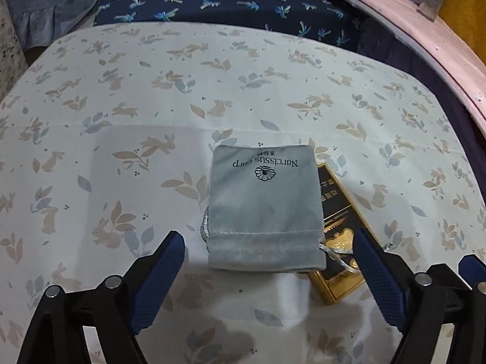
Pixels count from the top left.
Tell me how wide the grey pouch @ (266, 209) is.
Probably around 0.074 meters.
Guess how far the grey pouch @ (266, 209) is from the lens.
Roughly 0.149 meters.
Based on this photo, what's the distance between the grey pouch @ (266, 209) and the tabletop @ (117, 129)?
About 0.144 meters.
